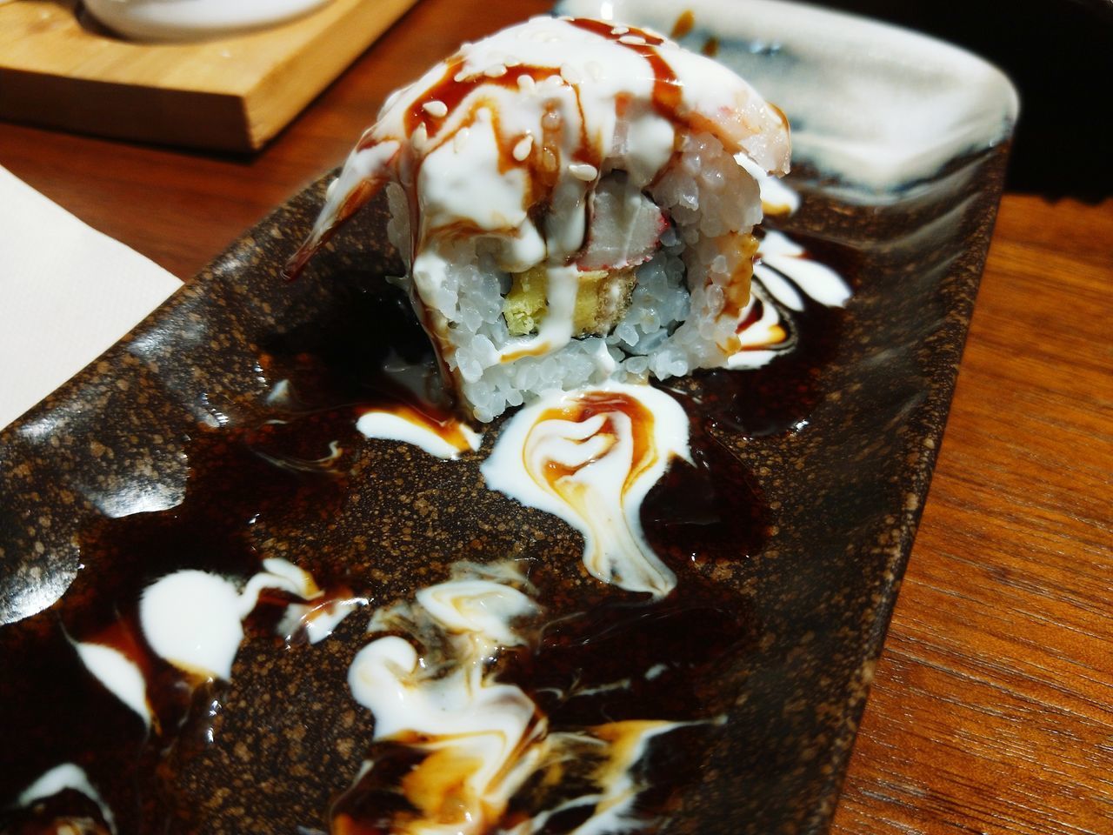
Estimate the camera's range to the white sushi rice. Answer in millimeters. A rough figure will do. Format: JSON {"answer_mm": 159}
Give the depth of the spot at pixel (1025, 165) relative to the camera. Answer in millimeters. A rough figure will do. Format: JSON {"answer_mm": 206}
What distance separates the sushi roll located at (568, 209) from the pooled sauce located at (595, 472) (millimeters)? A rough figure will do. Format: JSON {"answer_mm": 31}
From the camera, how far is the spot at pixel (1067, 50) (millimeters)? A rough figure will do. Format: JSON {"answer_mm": 200}
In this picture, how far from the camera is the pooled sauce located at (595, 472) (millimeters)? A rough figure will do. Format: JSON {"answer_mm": 147}
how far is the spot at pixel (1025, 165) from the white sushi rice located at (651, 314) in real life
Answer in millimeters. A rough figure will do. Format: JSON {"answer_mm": 86}
